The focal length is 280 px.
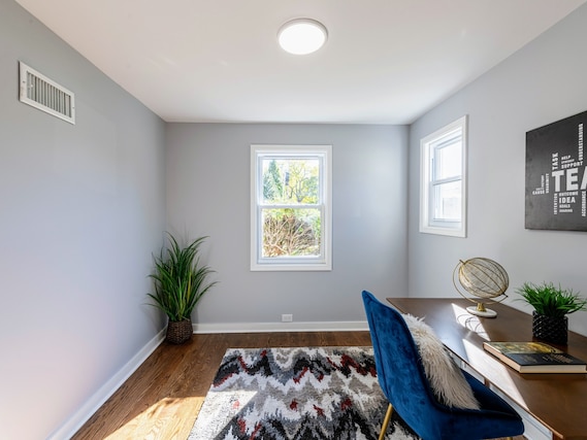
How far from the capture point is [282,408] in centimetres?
194

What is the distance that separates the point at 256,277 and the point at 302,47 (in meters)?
2.41

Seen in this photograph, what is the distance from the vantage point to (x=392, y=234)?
335 cm

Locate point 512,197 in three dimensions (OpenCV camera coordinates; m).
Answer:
(1.47, -0.15, 1.86)

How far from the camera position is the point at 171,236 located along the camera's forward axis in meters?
3.23

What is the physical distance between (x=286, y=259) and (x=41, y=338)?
2289 mm

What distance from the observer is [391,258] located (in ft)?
11.0

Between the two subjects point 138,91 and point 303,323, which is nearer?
point 138,91

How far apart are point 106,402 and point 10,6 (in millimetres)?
2505

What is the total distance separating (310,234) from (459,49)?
7.37 ft

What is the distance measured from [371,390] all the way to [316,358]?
2.03 feet

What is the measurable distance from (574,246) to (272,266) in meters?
2.56

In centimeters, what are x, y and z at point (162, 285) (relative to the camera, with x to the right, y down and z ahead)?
(-143, 72, 300)

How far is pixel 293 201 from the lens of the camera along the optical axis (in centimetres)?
341

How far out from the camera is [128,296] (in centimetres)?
243

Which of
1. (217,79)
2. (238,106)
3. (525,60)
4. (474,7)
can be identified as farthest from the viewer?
(238,106)

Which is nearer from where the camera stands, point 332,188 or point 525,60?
point 525,60

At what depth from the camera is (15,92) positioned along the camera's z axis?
141cm

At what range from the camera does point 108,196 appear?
85.3 inches

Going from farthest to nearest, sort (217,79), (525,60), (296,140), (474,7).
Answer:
(296,140), (217,79), (525,60), (474,7)

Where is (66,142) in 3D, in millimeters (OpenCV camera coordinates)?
(-1439, -491, 1746)

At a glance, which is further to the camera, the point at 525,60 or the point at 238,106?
the point at 238,106

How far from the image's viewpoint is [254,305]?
3.29 meters
